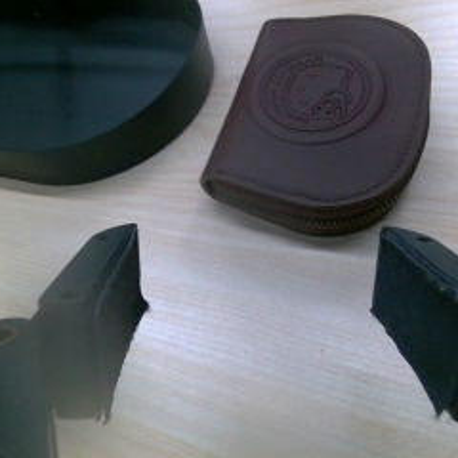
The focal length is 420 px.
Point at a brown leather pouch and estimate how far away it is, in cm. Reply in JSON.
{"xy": [315, 157], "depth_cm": 16.8}
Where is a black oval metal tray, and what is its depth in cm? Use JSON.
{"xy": [41, 90], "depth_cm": 27.6}
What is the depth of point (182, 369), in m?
0.162
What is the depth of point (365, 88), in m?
0.178
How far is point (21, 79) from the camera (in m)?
0.288
